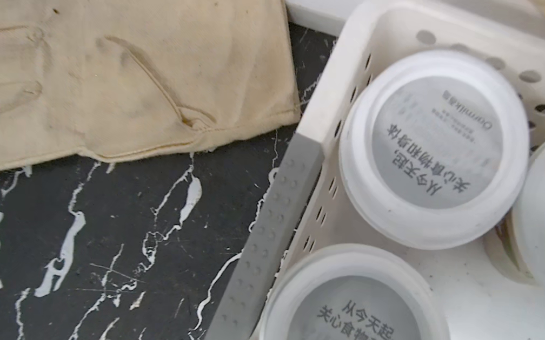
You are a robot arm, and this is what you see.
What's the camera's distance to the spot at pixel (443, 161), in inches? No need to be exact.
Estimated at 5 inches.
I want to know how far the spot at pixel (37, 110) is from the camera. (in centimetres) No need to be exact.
26 centimetres from the camera.
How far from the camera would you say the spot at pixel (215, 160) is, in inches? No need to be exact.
Around 9 inches.
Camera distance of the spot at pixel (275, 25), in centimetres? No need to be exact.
About 24 centimetres.
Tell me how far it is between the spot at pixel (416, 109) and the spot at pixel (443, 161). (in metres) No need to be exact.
About 0.02 metres, straight-line.
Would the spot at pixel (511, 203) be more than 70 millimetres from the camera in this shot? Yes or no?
yes
